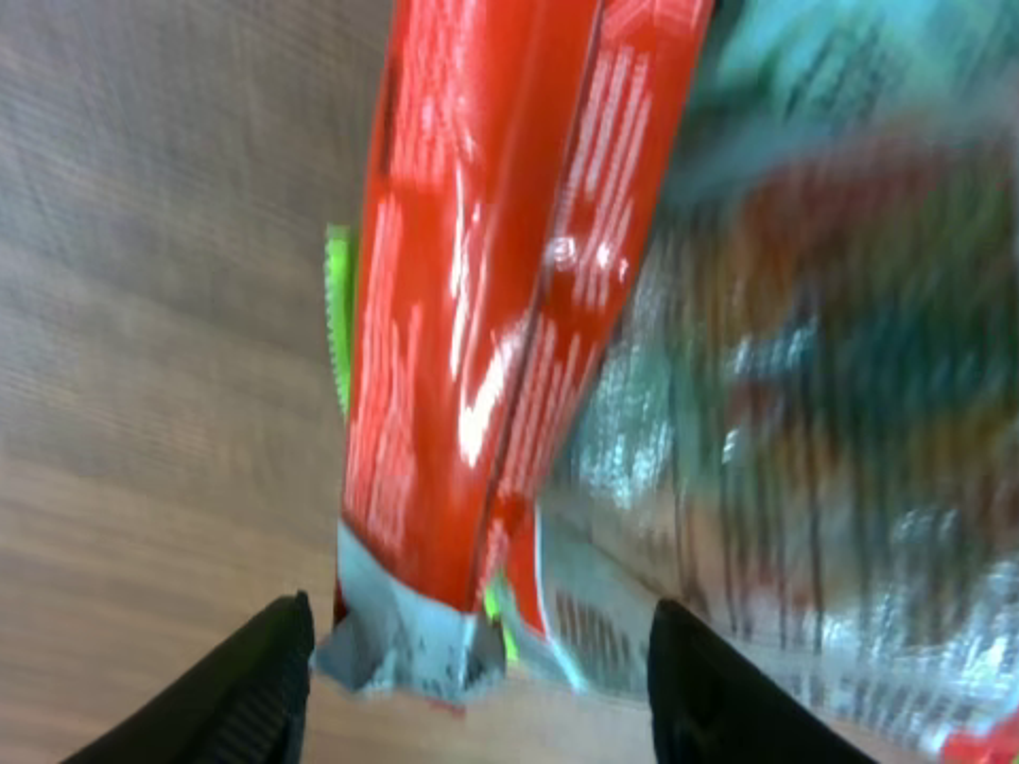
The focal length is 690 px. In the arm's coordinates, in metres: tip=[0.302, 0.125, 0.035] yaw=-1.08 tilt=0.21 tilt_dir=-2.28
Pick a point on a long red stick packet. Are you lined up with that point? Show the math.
Long red stick packet: at (493, 357)
Where the gripper would land: (462, 421)
Error right in the image ≈ 0.002 m
Error up in the image ≈ 0.040 m
Image right, in the arm's axes = (cos(yaw), sin(yaw)) = (cos(-1.08), sin(-1.08)) = (0.471, -0.882)
Image up, in the arm's axes = (-sin(yaw), cos(yaw)) = (0.882, 0.471)
Move = error right · image right + error up · image up = 0.002 · (0.471, -0.882) + 0.040 · (0.882, 0.471) = (0.036, 0.017) m
New position = tip + move = (0.302, 0.125) + (0.036, 0.017) = (0.338, 0.142) m
Length of the move = √(0.036² + 0.017²) = 0.040 m
Lined up (within 0.02 m)? 0.040 ≥ 0.02, so no
